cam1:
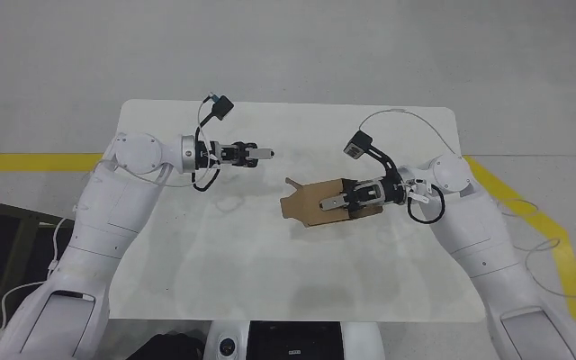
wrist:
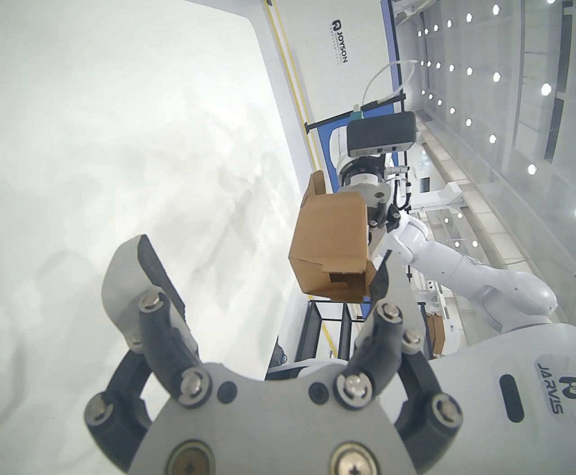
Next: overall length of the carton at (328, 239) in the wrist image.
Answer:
Around 0.136 metres long.
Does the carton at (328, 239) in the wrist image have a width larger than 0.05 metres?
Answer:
yes
